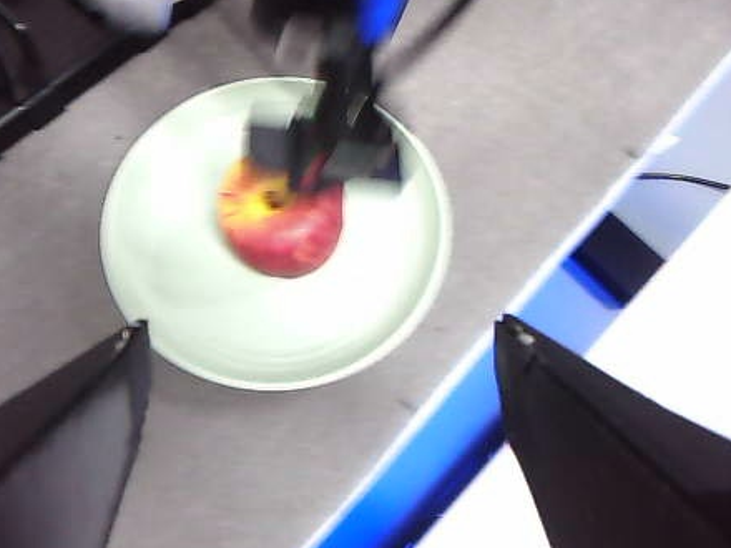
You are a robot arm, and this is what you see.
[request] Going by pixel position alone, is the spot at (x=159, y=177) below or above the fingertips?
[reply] above
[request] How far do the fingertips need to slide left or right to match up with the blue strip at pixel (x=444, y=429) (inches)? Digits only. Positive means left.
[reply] -2.6
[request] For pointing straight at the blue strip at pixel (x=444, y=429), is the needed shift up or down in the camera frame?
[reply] down
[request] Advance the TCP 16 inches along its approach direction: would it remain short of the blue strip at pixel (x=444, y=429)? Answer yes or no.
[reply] no
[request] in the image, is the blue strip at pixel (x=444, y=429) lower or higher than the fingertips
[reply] lower
